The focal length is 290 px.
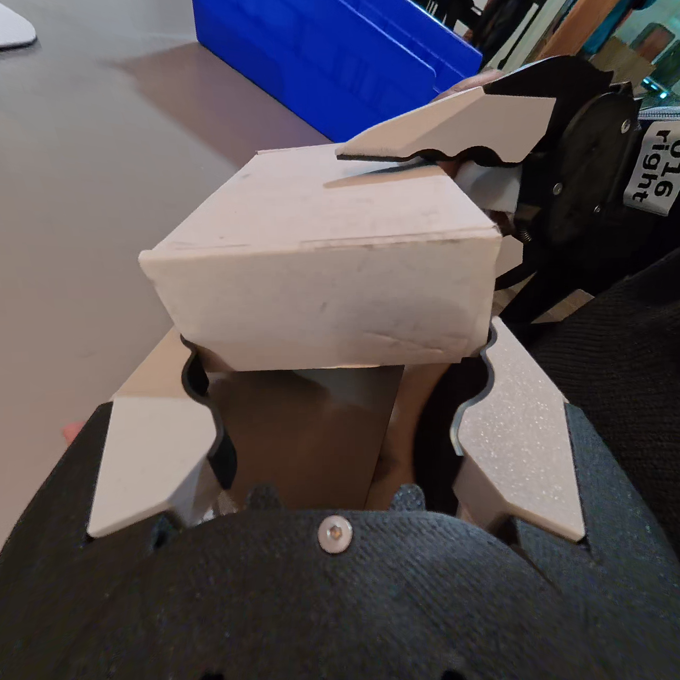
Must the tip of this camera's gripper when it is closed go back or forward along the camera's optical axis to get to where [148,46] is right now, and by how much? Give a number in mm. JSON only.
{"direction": "forward", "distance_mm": 136}

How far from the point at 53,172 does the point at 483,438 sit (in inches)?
11.01

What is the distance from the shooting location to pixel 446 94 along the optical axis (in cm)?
16.7

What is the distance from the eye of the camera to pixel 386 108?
0.913 ft

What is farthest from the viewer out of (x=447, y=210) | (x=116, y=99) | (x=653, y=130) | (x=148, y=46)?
(x=148, y=46)

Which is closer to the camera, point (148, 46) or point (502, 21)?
point (148, 46)

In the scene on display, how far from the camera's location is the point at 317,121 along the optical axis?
1.054 feet

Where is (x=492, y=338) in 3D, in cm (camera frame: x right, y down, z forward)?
(6.0, 0.0, 11.1)

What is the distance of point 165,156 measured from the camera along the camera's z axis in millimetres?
225

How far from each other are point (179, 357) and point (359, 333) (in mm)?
62

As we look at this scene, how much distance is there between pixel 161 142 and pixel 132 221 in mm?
93

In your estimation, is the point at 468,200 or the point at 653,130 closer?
the point at 468,200

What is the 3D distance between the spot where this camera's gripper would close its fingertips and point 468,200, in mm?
79

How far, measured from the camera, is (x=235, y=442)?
14.6 centimetres

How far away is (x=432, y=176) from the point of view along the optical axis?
115 mm

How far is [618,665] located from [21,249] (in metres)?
0.257

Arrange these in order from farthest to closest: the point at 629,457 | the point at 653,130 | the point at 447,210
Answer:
the point at 629,457
the point at 653,130
the point at 447,210

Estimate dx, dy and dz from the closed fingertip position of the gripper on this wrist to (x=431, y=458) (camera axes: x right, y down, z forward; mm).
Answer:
(62, 95, 43)

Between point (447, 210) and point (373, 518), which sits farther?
point (447, 210)

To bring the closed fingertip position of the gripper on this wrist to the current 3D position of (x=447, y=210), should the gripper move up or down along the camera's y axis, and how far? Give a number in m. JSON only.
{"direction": "up", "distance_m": 0.026}

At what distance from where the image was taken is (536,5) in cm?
237.5

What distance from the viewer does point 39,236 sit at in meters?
0.160

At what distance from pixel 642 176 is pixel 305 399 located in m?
0.220

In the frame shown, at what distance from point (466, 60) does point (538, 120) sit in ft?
1.197

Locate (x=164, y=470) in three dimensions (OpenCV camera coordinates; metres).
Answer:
(-0.039, 0.029, 0.064)

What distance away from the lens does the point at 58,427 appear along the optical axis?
0.408 ft

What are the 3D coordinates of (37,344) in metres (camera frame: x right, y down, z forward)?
(-0.144, 0.002, 0.136)
